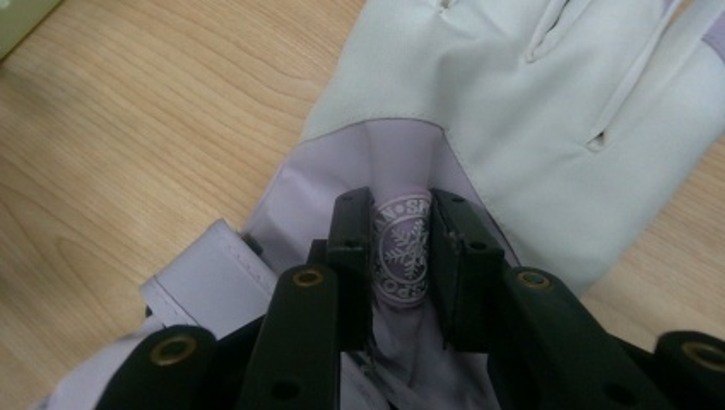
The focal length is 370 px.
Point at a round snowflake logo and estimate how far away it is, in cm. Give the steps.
Position in the image: (402, 257)
Opposite edges: (398, 308), (402, 197)
Size in pixels = sqrt((402 - 398)**2 + (308 - 197)**2) = 111 px
Real size ~ 3.1 cm
Depth = focal length * real size / size in pixels = 370 * 3.1 / 111 = 10.3 cm
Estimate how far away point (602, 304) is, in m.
0.144
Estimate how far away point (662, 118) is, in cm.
14.7
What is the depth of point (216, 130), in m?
0.180
